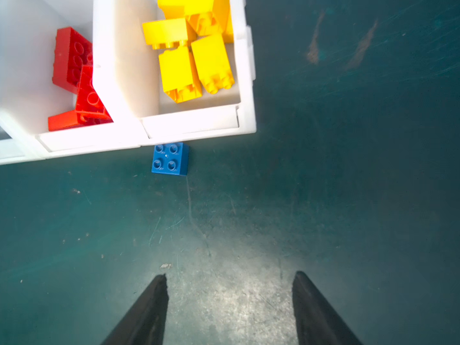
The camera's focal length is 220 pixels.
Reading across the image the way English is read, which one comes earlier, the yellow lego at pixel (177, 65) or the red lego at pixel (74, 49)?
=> The red lego.
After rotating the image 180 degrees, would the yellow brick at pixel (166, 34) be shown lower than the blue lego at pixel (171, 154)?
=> Yes.
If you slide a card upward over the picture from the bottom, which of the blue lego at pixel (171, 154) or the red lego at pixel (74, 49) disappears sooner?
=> The blue lego.
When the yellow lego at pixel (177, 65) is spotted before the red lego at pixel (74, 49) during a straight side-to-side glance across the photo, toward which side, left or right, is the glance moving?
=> Left.
